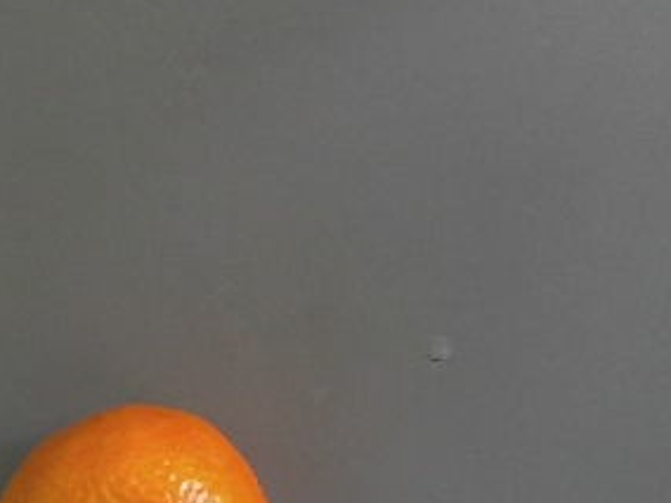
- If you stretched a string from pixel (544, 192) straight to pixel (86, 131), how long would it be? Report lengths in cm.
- 13.0 cm
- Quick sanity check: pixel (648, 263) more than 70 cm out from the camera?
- nope
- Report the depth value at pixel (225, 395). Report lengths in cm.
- 31.0 cm
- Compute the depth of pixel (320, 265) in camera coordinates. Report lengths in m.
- 0.311 m
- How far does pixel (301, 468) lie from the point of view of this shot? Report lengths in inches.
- 12.2 in
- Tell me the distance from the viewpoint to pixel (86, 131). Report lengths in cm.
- 31.0 cm
